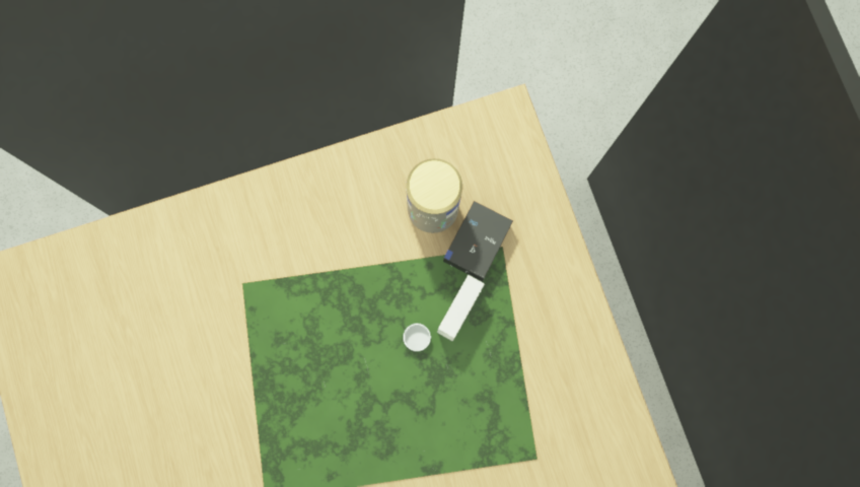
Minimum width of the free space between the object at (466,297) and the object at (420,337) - 0.010 meters
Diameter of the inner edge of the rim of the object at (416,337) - 0.031 meters
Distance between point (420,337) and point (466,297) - 0.085 meters
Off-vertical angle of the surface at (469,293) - 90°
